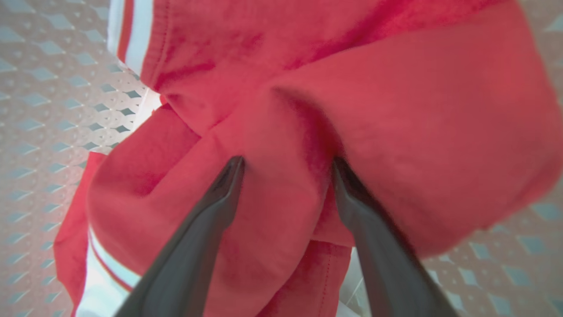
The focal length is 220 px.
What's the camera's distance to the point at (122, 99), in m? 0.121 metres
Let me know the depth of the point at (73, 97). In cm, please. 9.8 centimetres
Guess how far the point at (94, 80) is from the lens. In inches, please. 4.1 inches
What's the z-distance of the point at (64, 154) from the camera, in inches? 4.2 inches
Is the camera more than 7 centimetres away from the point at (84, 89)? Yes
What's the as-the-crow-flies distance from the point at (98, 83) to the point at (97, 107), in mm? 13 millimetres
